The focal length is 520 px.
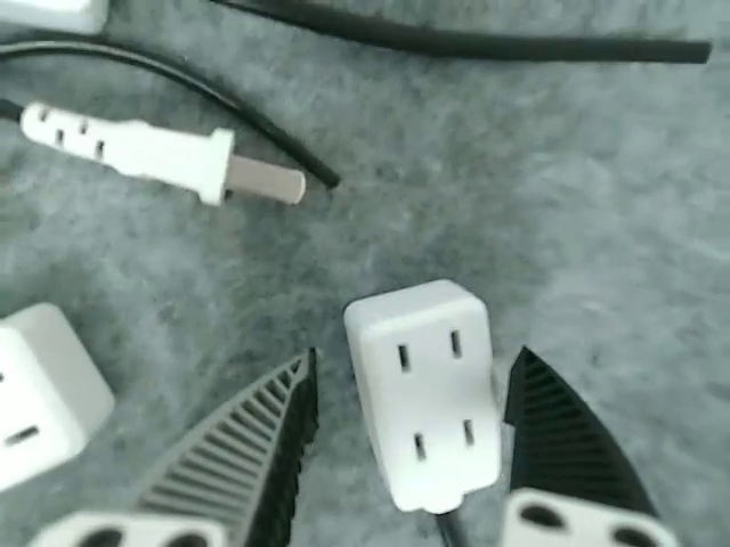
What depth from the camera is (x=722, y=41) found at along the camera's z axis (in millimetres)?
123

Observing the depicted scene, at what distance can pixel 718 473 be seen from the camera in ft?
0.53

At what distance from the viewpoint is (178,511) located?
0.08m

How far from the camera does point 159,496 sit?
0.08 m

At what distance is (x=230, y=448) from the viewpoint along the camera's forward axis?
0.09 metres

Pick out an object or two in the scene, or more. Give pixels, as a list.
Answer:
- white outlet socket [427, 399]
- loose plug [142, 152]
- grey counter [592, 206]

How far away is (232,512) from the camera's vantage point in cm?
7.8

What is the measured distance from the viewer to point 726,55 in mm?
124

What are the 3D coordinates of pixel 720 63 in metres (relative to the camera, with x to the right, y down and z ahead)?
(0.088, -0.050, 0.124)

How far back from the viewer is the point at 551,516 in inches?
2.98
